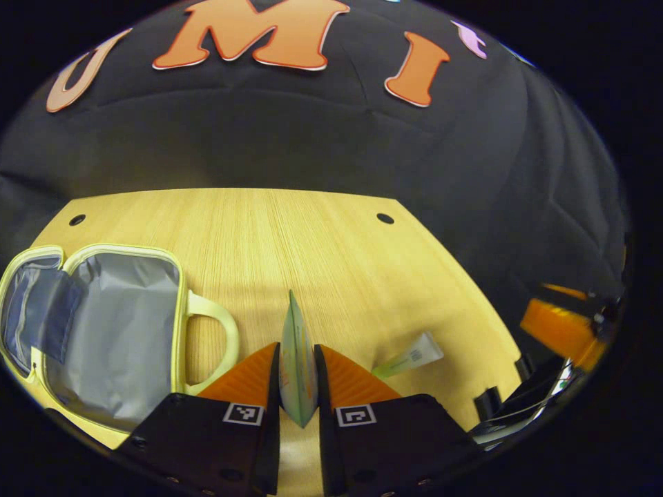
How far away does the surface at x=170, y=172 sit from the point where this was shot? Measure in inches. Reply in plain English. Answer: Looks like 17.1 in.
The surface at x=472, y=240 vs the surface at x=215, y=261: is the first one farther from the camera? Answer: Yes
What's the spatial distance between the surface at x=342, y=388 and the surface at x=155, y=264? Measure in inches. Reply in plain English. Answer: roughly 12.7 in
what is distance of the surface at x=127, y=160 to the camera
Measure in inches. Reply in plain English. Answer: Its depth is about 13.3 in.
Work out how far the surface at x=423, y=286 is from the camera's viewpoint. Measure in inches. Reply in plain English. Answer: 18.0 in.
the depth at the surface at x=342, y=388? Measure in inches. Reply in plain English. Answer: About 3.2 in from the camera.
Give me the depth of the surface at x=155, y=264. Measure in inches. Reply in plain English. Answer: Maybe 10.0 in.
